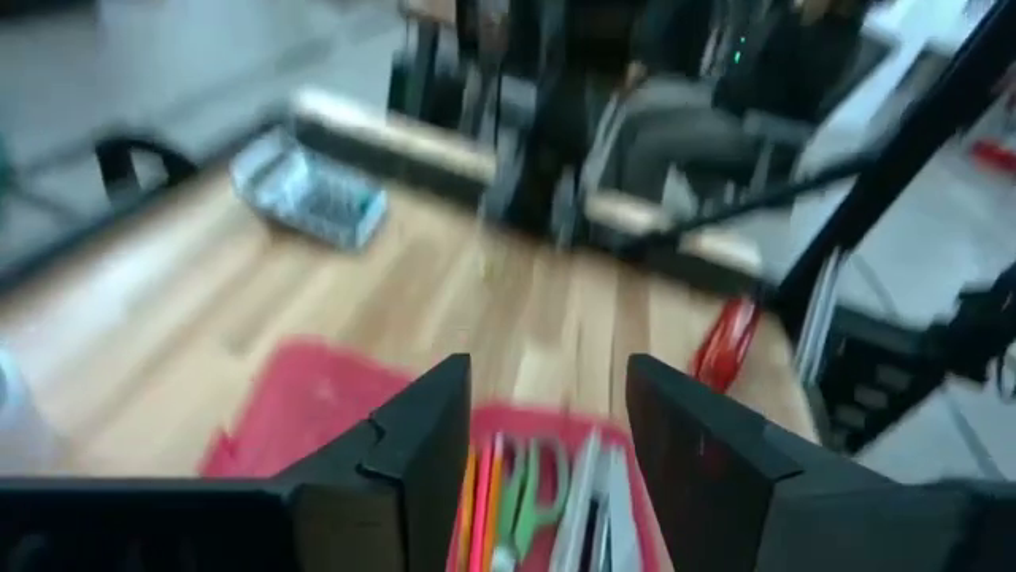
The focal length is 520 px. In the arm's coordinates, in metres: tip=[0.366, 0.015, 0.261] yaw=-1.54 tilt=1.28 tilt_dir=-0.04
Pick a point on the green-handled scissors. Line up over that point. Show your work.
Green-handled scissors: pixel (542, 486)
Spot straight below the gripper: below the picture
Gap right in the picture ~ 0.082 m
Gap up in the picture ~ 0.148 m
Picture right, in the arm's axes = (cos(yaw), sin(yaw)) = (cos(-1.54), sin(-1.54)) = (0.031, -1.000)
Picture up, in the arm's axes = (-sin(yaw), cos(yaw)) = (1.000, 0.031)
Move = gap right * picture right + gap up * picture up = 0.082 * (0.031, -1.000) + 0.148 * (1.000, 0.031) = (0.151, -0.077) m
Target = tip + move = (0.366, 0.015) + (0.151, -0.077) = (0.517, -0.062) m
Distance to move = sqrt(0.151**2 + (-0.077)**2) = 0.169 m
Lined up before the move (within 0.02 m)? 0.169 >= 0.02, so no
